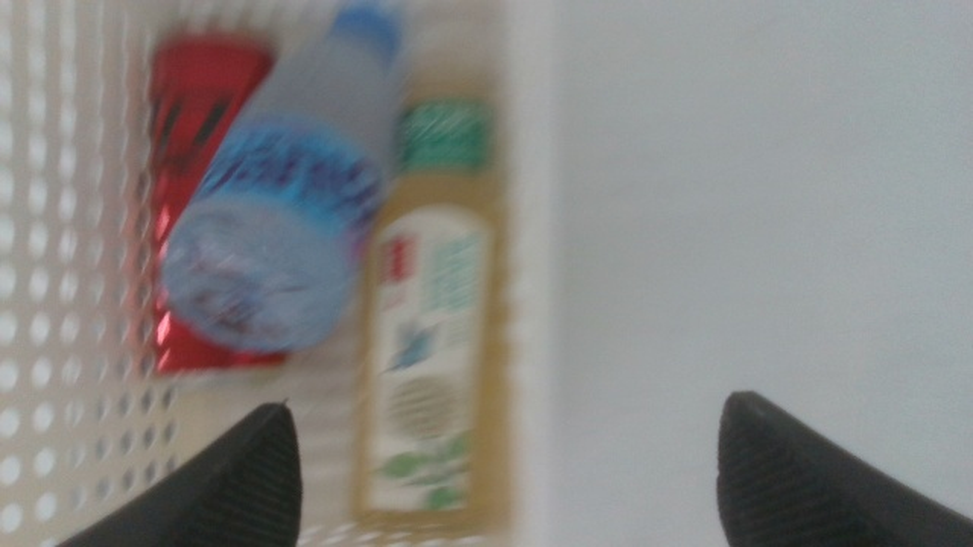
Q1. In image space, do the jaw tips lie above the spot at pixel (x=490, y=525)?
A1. yes

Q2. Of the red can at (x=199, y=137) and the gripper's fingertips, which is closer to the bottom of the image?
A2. the gripper's fingertips

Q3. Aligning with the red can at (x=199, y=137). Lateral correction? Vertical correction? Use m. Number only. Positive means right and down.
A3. -0.124, -0.022

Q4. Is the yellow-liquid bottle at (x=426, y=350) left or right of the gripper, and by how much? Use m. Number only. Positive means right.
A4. -0.028

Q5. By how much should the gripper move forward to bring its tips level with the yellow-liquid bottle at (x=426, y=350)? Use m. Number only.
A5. 0.152

